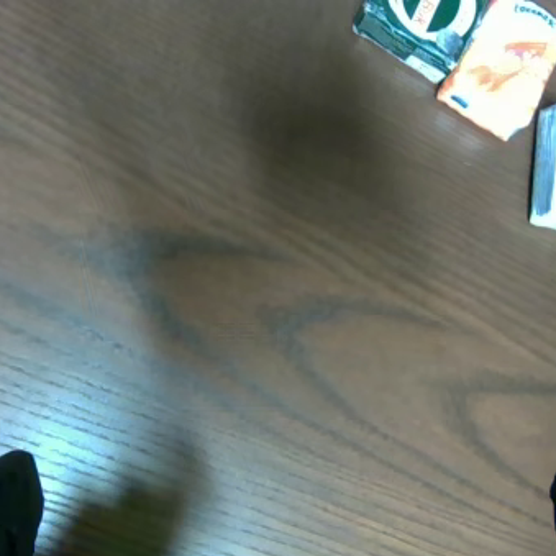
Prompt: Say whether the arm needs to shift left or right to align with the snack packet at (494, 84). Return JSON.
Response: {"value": "right"}

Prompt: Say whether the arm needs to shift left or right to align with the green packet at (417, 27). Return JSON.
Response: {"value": "right"}

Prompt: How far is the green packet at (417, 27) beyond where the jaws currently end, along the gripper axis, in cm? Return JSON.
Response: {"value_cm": 25.4}

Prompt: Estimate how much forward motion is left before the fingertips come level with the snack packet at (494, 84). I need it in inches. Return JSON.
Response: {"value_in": 9.9}

